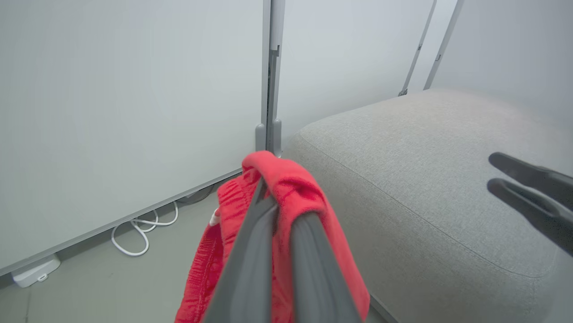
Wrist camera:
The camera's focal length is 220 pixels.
Would you say the spot at 478,172 lies more than 20 centimetres from where the camera is?
Answer:
Yes
Checking: how far is the spot at 403,300 from my camera right now, in centimeters? Answer in a sentence.
Answer:
That's 37.1 centimetres.
When you look at this photo, can you tell me which of the two, the spot at 511,124 or the spot at 380,216, is positioned farther away from the camera that took it? Answer in a sentence.
Answer:
The spot at 511,124 lies farther out.
the depth at the spot at 209,173, in centimeters? Tell me briefly.
Answer:
73.6 centimetres.
